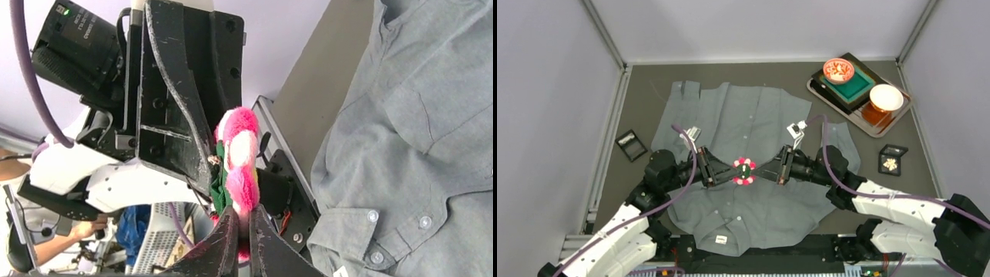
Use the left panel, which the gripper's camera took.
Question: Left or right: where is the buttoned garment @ column 440, row 128 relative to the jaws? Tell me briefly.
Answer: Right for the buttoned garment @ column 440, row 128.

Question: What distance is the brooch @ column 240, row 162 from the robot's fingertips? Answer in a sentence.
Answer: The gap is 2.7 cm.

Question: How far should I advance the hand so its fingertips are level with the buttoned garment @ column 440, row 128? Tell me briefly.
Answer: Estimated 13.6 cm.

